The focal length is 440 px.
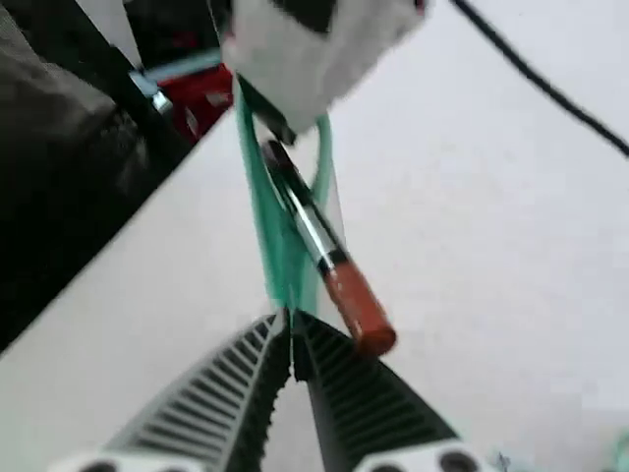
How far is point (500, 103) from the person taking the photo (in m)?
0.432

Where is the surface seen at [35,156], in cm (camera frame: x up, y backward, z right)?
(12.5, -70.0, -44.0)

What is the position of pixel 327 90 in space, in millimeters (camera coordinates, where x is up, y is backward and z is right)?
(50, -153, 4)

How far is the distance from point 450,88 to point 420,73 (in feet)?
0.154

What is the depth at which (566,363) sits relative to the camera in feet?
0.967

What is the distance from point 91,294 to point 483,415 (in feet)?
1.356

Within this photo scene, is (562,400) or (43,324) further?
(43,324)

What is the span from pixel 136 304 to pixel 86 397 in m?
0.096

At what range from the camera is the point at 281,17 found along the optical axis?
0.133 m

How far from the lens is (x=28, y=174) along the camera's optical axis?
2.295 ft

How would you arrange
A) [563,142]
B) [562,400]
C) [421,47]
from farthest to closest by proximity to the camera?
[421,47], [563,142], [562,400]

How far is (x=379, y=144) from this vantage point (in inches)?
18.09

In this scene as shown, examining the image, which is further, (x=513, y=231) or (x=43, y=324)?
(x=43, y=324)

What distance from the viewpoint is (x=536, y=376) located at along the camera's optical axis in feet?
0.973

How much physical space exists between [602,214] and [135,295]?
17.17 inches

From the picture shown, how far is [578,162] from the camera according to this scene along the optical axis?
370mm

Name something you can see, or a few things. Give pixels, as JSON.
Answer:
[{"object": "protruding pen", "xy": [319, 246]}]

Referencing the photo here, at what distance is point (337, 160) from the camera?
46.9cm
